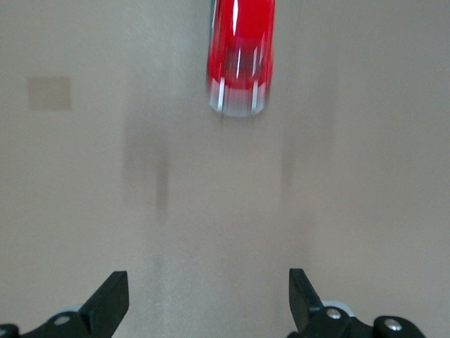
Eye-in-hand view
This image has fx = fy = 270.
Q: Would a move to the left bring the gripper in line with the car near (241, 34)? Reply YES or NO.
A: NO
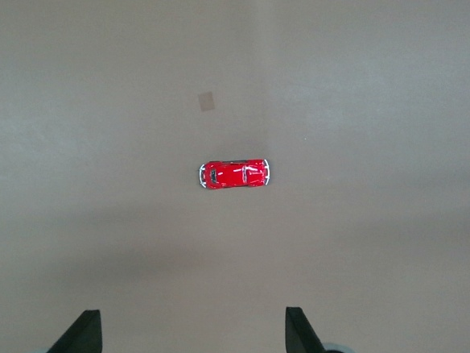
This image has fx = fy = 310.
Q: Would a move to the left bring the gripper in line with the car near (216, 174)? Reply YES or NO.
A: NO
